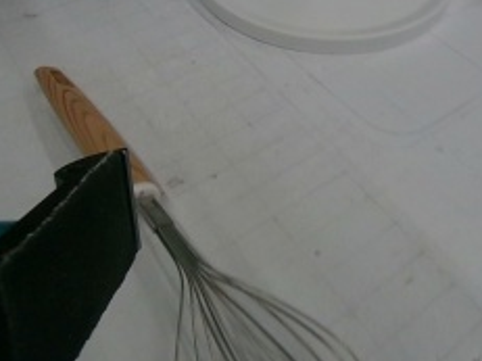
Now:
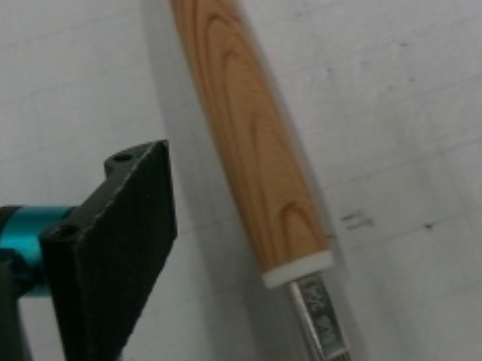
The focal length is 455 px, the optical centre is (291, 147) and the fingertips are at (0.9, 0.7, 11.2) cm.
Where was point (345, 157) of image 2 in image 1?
[163, 155]
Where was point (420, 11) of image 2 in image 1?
[191, 86]
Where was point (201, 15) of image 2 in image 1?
[67, 102]
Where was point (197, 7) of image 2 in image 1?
[65, 99]
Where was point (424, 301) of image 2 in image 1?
[218, 208]
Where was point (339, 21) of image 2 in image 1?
[149, 99]
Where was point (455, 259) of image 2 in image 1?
[231, 186]
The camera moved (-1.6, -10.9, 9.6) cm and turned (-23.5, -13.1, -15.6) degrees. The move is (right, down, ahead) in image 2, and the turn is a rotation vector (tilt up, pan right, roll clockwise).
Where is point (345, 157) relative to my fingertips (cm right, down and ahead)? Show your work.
Match in image 1: (163, 155)
Lens distortion: small
Without the rotation = (163, 155) rotated by (23.5, 13.1, 15.6) degrees = (293, -60)
Disparity in y = -60 - 157 = -217 px
Pixels from centre = -60 - 147 = -207 px
Depth = (focal length × move down - pixels from centre × move ahead) / disparity = (455 × (-10.9) - (-207) × 9.6) / (-217) = (-4959.5 - (-1987.2)) / (-217) = -2972.3 / (-217) = 13.7 cm
Right of the camera = (x - centre x) × depth / focal length = (345 - 291) × 13.7 / 455 = 1.6 cm
Down from the camera = (y - centre y) × depth / focal length = (157 - 147) × 13.7 / 455 = 0.3 cm
Offset = (right, down, depth) - fingertips = (1.6, 0.3, 13.7) - (0.9, 0.7, 11.2) = (0.7, -0.4, 2.5) cm
Is that point where the fingertips would close? no
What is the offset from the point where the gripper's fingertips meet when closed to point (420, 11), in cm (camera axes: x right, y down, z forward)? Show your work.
Match in image 1: (191, 86)
Lens distortion: small
Without the rotation = (191, 86) rotated by (23.5, 13.1, 15.6) degrees = (340, -137)
Disparity in y = -137 - 11 = -148 px
Pixels from centre = -137 - 147 = -284 px
Depth = (focal length × move down - pixels from centre × move ahead) / disparity = (455 × (-10.9) - (-284) × 9.6) / (-148) = (-4959.5 - (-2726.4)) / (-148) = -2233.1 / (-148) = 15.1 cm
Right of the camera = (x - centre x) × depth / focal length = (420 - 291) × 15.1 / 455 = 4.3 cm
Down from the camera = (y - centre y) × depth / focal length = (11 - 147) × 15.1 / 455 = -4.5 cm
Offset = (right, down, depth) - fingertips = (4.3, -4.5, 15.1) - (0.9, 0.7, 11.2) = (3.4, -5.2, 3.9) cm
Is that point where the fingertips would close? no
